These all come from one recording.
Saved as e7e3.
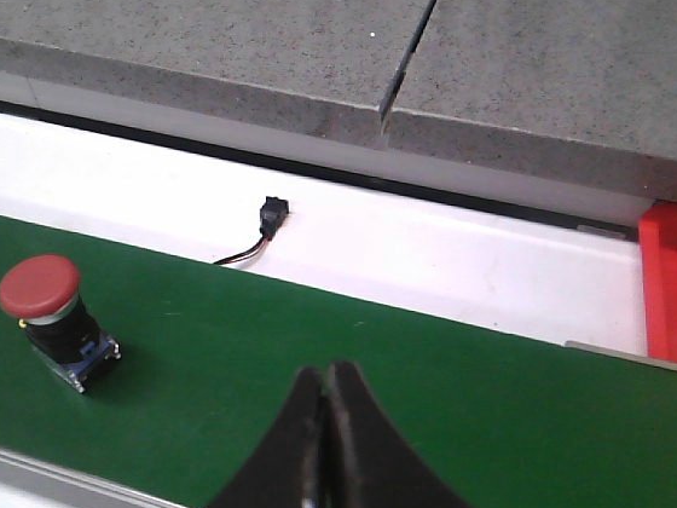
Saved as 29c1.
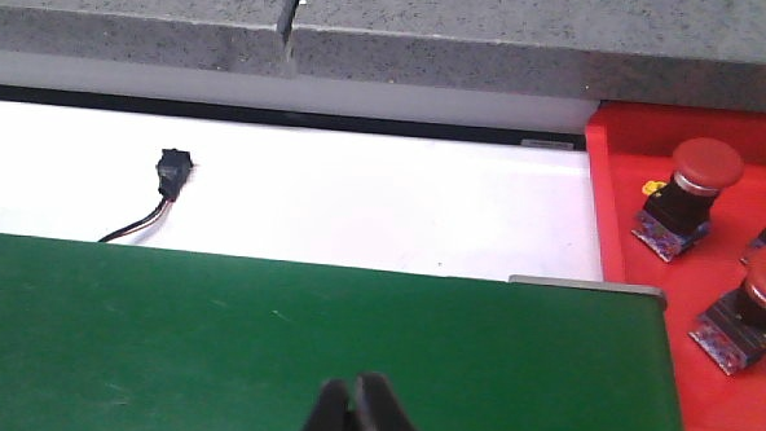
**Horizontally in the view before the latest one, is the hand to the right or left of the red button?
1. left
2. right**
2

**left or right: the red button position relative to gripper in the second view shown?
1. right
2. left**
1

